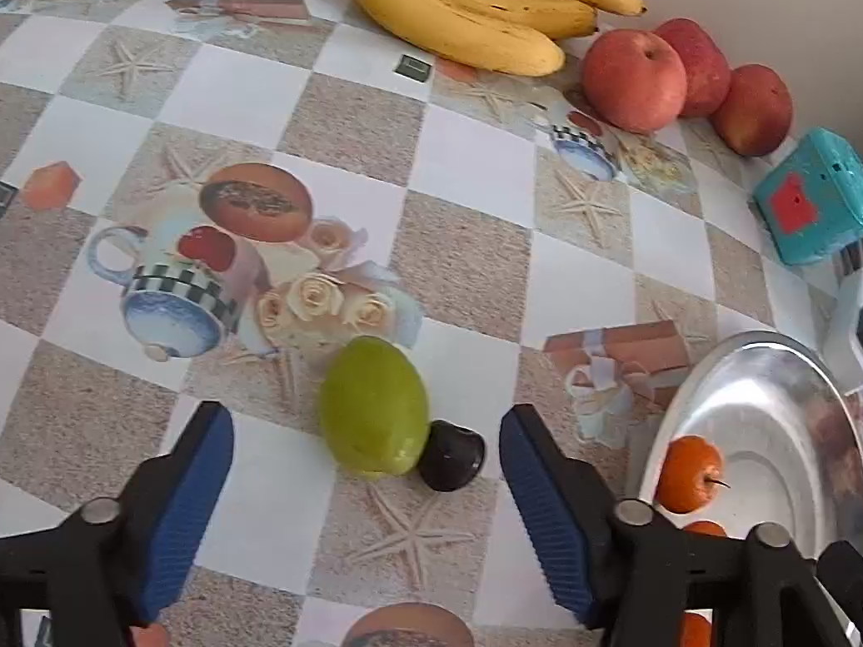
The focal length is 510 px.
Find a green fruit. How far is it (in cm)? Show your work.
Position in the image: (373, 395)
Opposite edges: (355, 471), (393, 346)
Apparent size = √((393 - 355)² + (471 - 346)²) = 131 px
Physical size ≈ 4.7 cm
Depth = focal length · physical size / apparent size = 510 · 4.7 / 131 = 18.3 cm
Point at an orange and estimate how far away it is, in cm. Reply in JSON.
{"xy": [696, 633], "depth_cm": 14.2}
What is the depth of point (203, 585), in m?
0.156
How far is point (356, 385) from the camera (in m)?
0.172
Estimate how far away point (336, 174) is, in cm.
24.5
